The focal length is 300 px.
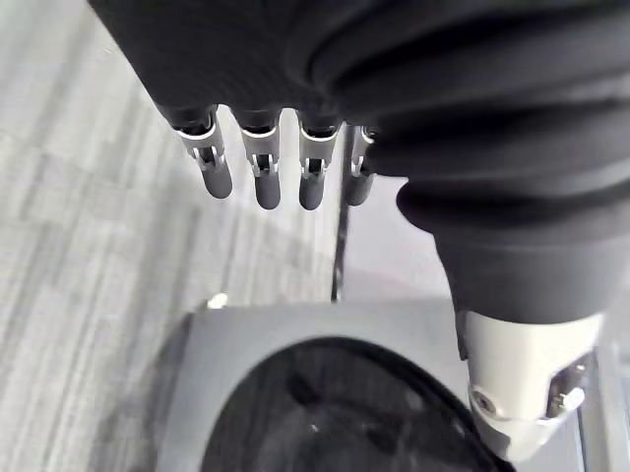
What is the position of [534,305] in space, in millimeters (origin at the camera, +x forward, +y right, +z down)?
(76, 54, 15)

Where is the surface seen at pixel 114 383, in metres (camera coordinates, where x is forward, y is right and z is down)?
(0.563, -0.392, 0.259)

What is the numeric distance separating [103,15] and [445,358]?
1.089 feet

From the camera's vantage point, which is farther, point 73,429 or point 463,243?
point 73,429

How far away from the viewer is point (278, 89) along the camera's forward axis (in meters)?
0.076

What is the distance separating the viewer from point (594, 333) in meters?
0.093

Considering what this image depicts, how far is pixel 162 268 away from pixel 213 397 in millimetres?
306

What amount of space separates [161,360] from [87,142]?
45.7 cm

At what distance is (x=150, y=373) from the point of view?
0.610 meters

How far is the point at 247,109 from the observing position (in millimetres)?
88

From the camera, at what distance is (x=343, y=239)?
3.917 feet

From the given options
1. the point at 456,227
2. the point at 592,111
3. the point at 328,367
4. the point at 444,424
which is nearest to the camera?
the point at 592,111

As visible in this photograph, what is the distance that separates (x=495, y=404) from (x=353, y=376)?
0.775 ft

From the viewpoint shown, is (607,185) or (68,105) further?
(68,105)

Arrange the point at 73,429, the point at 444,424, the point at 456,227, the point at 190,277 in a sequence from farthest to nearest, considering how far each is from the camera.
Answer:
the point at 190,277 > the point at 73,429 > the point at 444,424 > the point at 456,227

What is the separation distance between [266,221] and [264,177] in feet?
2.455

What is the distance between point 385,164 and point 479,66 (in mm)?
29

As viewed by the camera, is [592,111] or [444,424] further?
[444,424]

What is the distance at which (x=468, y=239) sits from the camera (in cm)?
6.7

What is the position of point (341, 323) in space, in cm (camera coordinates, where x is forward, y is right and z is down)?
(38.0, 2.4, 9.9)

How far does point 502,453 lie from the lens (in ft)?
0.537

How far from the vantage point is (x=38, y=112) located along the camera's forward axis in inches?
20.31

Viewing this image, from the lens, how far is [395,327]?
13.21 inches
